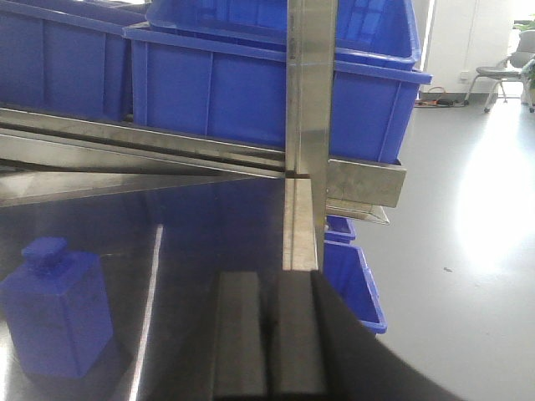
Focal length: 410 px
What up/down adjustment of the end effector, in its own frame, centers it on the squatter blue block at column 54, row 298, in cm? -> down: 8.2 cm
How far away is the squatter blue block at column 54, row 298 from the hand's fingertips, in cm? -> approx. 18.8 cm
